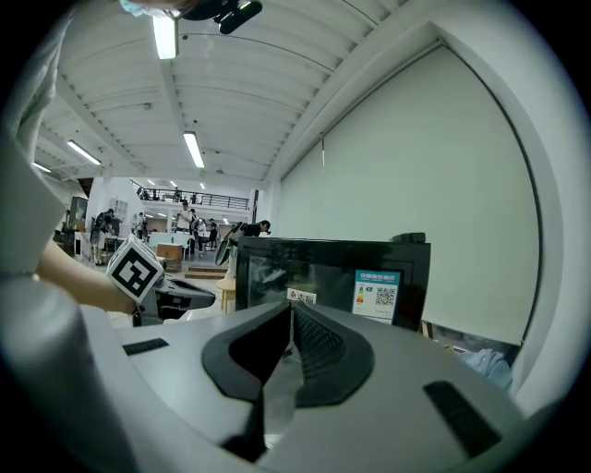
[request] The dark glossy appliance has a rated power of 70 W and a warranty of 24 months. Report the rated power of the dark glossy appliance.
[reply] The rated power of the dark glossy appliance is 70 W.
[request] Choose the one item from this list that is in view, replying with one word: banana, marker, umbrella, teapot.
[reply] Marker
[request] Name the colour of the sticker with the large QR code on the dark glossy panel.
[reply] Blue and white
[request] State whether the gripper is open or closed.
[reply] The gripper is closed, or very nearly so.
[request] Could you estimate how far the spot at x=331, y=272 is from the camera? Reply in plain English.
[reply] From the viewpoint of this photo, the spot at x=331, y=272 is 0.7ft away.
